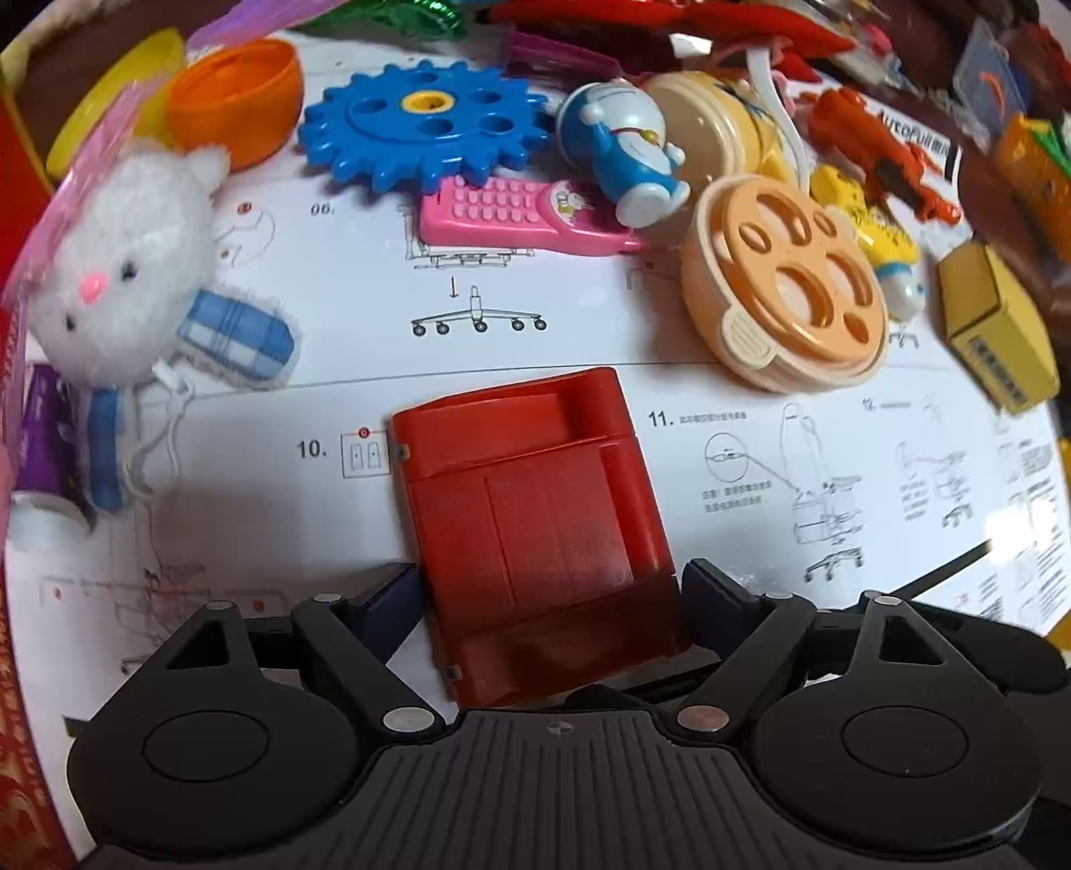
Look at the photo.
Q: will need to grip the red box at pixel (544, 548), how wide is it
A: about 72 millimeters
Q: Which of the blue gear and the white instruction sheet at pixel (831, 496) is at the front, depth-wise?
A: the blue gear
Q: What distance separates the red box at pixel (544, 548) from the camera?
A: about 146 millimeters
